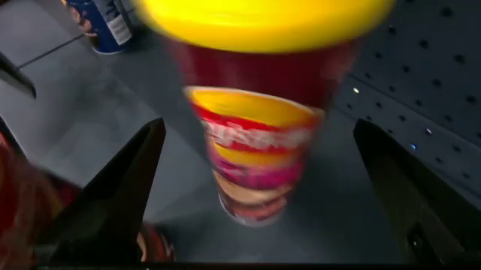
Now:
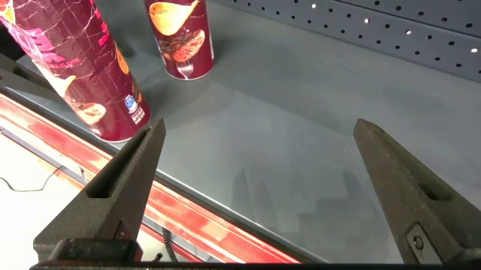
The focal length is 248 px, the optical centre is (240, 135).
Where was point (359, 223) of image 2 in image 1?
out of view
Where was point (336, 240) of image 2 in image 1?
out of view
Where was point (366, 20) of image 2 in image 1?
out of view
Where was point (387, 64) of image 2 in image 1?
out of view
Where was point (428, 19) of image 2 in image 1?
out of view
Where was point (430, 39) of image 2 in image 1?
out of view
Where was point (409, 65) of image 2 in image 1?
out of view
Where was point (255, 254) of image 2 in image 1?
out of view
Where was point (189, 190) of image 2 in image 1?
out of view
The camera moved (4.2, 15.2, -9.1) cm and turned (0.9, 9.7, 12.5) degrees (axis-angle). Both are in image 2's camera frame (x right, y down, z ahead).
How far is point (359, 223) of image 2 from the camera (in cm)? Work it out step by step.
Same point in image 1: out of view, so can't triangulate
Depth ~ 20.6 cm
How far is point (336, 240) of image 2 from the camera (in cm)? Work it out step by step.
Same point in image 1: out of view, so can't triangulate
Depth ~ 19.9 cm
